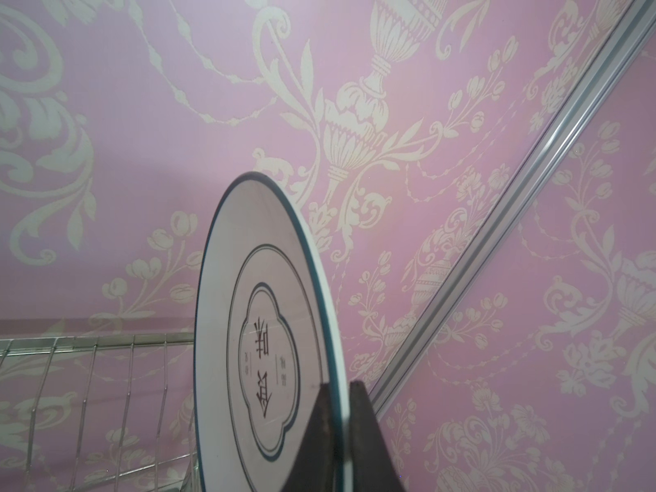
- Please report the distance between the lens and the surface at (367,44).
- Around 24 cm.
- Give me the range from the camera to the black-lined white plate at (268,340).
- About 15 cm from the camera.
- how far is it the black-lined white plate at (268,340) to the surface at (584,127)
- Estimated: 52 cm.
